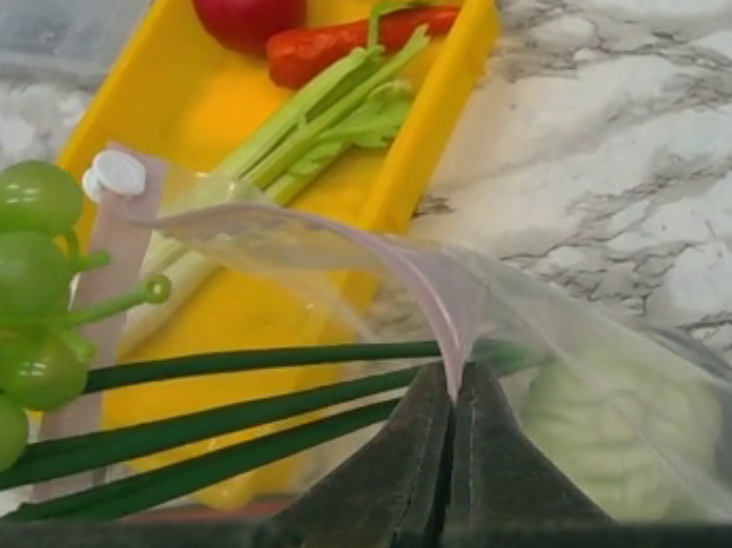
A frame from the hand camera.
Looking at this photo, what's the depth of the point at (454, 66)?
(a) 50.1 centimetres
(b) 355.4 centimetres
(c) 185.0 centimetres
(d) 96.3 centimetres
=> a
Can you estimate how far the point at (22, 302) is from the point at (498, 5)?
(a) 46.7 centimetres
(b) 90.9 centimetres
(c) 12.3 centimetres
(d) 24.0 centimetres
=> a
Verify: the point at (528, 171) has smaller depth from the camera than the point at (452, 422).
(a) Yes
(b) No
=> b
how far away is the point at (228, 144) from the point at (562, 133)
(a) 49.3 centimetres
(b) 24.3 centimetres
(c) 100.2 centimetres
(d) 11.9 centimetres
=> b
